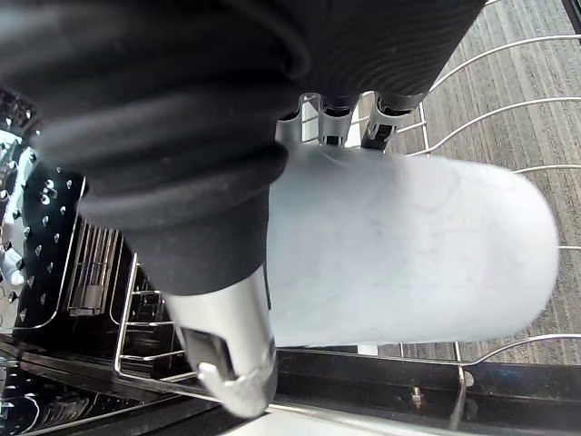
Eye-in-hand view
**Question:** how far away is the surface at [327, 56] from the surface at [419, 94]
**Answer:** That's roughly 4.3 cm.

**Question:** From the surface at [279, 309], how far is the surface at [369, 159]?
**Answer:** Looks like 6.3 cm.

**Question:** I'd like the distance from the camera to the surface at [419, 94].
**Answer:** I'd estimate 9.0 cm.

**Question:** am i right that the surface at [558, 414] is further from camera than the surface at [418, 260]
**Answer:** yes

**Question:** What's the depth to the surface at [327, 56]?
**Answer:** Around 6.5 cm.

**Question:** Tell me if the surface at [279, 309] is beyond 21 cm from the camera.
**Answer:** no

